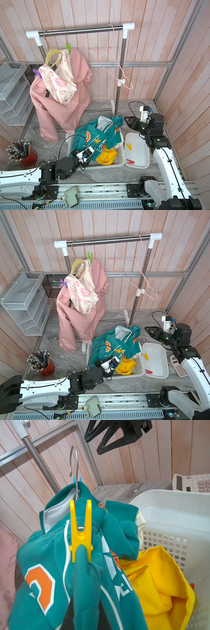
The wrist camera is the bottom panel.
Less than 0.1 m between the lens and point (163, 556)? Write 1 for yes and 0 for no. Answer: 0
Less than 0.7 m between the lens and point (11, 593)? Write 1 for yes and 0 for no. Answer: 1
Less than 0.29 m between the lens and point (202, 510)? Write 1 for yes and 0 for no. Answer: 0
